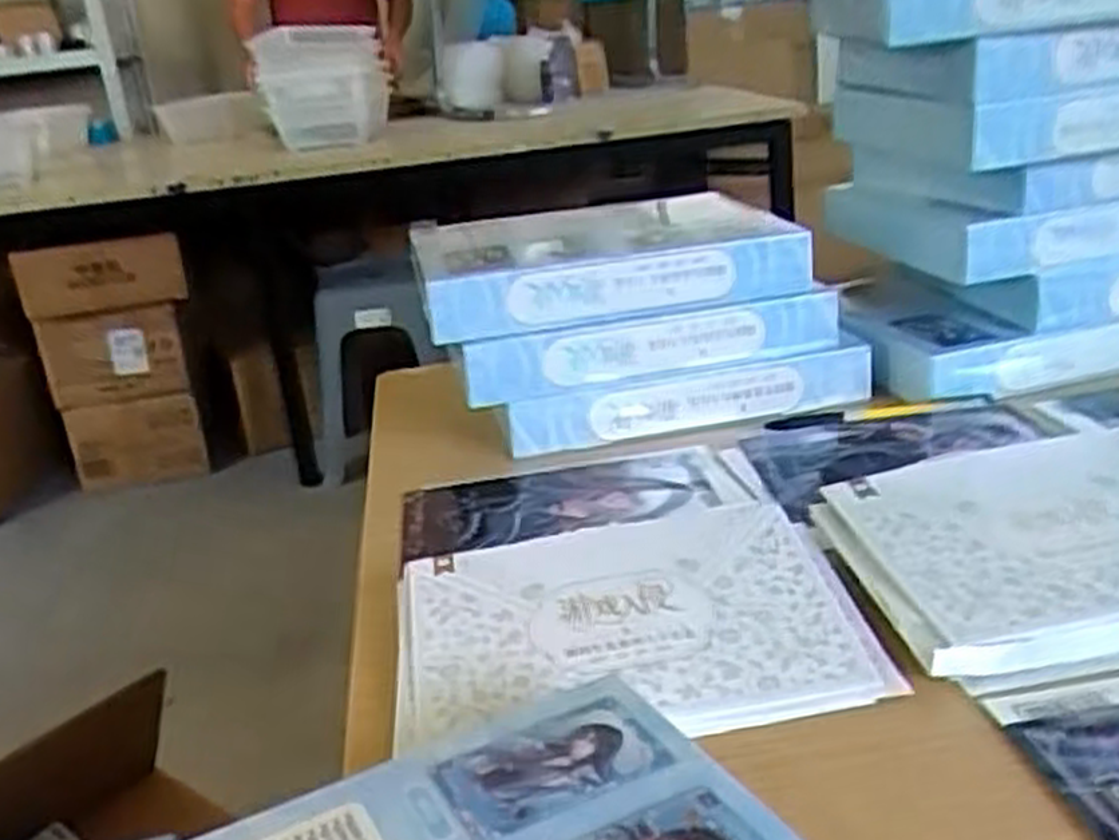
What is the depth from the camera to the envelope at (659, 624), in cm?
45.3
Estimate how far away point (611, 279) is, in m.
0.718
